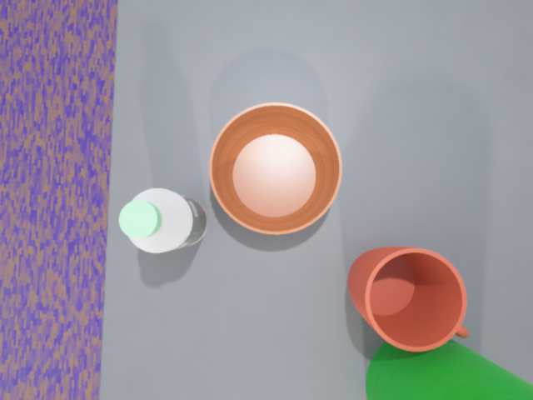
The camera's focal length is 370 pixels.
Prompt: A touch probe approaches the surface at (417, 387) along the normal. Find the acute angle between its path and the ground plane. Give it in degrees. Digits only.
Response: 1

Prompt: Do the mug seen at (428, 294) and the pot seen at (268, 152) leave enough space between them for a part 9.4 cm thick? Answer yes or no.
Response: No.

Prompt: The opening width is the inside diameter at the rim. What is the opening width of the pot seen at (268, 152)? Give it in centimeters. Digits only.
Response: 13.7

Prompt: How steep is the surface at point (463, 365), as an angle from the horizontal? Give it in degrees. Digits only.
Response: 89

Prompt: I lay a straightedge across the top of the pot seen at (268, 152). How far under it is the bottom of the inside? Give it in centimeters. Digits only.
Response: 6.1

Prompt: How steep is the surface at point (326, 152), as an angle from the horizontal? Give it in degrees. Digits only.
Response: 76

